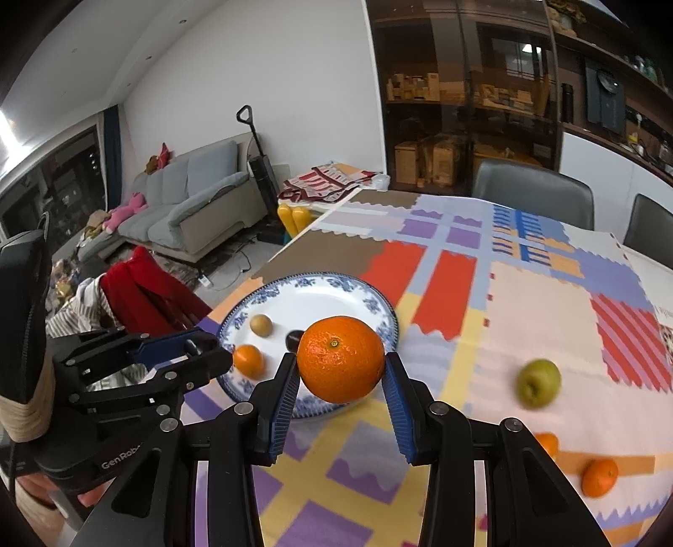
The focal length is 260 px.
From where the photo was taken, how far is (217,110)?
1743mm

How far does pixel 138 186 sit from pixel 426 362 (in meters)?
4.393

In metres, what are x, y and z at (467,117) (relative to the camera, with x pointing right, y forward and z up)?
(0.570, 0.873, 0.776)

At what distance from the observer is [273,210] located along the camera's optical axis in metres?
1.969

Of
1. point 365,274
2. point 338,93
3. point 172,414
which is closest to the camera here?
point 172,414

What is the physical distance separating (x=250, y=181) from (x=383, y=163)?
118.2 cm

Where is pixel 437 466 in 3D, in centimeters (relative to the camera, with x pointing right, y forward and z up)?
(2.5, 5.2, -4.5)

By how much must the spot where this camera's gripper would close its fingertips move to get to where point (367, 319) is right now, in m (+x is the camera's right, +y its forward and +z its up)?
(0.030, 0.172, 0.002)

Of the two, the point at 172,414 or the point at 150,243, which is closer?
the point at 172,414

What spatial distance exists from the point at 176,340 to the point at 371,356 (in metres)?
0.137

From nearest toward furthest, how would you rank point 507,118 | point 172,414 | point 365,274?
1. point 172,414
2. point 365,274
3. point 507,118

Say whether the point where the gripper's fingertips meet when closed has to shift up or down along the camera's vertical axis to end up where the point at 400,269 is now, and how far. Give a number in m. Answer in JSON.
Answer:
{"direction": "up", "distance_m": 0.067}

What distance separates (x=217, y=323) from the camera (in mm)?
334

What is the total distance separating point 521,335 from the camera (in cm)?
25.4

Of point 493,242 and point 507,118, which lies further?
point 507,118

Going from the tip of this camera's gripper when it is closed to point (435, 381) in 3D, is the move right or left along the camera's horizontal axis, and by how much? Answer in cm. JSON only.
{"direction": "right", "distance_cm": 9.3}

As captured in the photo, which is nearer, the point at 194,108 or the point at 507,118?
the point at 507,118

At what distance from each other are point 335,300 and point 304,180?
1.314m

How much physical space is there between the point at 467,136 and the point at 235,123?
1859 millimetres

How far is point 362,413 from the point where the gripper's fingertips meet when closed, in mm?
122

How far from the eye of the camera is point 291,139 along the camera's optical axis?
1667 millimetres

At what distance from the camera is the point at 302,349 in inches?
4.34

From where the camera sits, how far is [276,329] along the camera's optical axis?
0.313 m

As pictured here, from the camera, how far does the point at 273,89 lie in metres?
1.431

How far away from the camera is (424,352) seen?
26.4 centimetres

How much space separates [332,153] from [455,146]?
857 mm

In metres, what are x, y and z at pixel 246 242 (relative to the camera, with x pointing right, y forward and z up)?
(-0.815, 2.113, 0.412)
